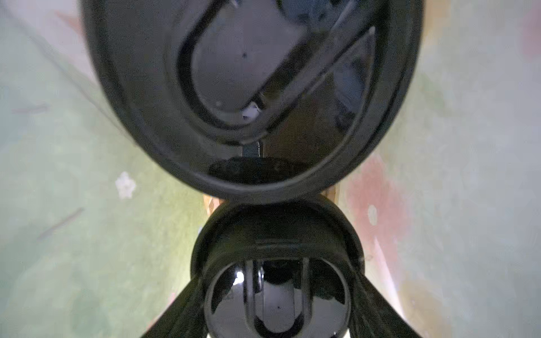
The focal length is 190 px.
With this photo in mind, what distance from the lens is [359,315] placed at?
0.263 ft

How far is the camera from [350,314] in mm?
79
